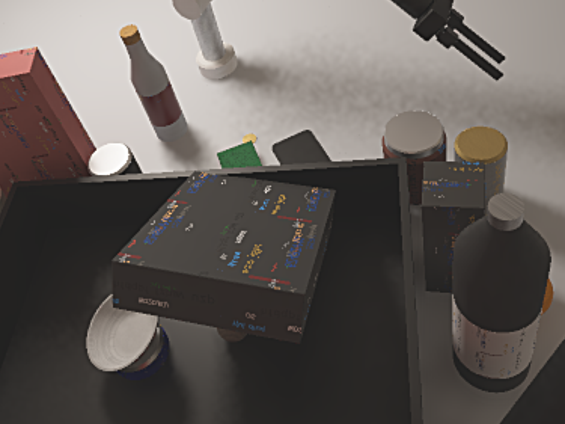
direct distance the box seen at column 448, row 215–the bowl seen at column 119, row 337 - 463 mm.
the surface at column 158, row 195 → the bottle seen at column 154, row 88 length - 195 mm.
3D distance between the surface at column 65, row 249 and the surface at column 406, row 196 - 556 mm.
the bowl seen at column 119, row 337 depth value - 921 mm.
